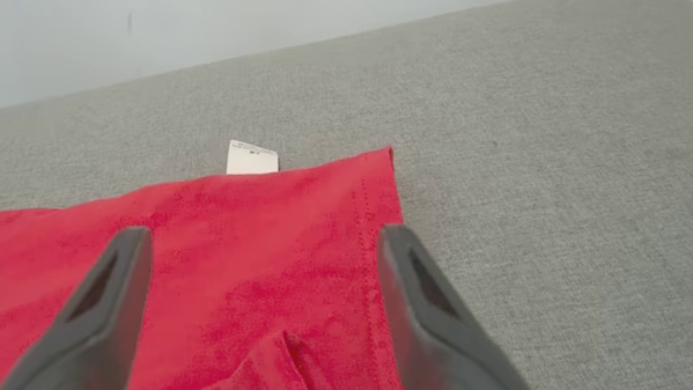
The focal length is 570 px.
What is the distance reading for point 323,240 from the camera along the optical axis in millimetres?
225

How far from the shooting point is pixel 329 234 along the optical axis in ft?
0.745

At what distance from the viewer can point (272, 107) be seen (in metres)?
0.334

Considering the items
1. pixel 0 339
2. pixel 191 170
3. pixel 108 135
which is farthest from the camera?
pixel 108 135

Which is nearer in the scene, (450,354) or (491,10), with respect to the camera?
(450,354)

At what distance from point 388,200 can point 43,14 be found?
463 mm

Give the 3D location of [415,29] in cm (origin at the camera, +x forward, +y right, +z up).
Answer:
(41.5, 4.8, 11.6)

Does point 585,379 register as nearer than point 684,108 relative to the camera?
Yes

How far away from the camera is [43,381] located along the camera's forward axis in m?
0.068

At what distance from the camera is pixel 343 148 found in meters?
0.287

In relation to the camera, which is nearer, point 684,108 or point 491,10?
point 684,108

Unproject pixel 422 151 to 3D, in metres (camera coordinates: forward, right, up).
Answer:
(0.279, 0.036, 0.021)

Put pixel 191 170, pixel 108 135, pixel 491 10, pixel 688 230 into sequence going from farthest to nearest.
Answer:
pixel 491 10, pixel 108 135, pixel 191 170, pixel 688 230

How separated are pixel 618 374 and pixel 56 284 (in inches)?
8.14

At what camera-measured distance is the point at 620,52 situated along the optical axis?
34.4cm

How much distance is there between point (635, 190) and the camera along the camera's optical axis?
243mm

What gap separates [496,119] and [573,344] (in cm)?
13.6

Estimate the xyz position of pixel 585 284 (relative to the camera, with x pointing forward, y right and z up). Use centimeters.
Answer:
(20.8, 8.4, -3.2)

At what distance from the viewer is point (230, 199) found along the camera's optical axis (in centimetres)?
24.7

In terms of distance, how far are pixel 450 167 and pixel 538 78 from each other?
0.319ft

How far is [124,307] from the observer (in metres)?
0.085

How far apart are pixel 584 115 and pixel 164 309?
0.218m

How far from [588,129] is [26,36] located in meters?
0.516
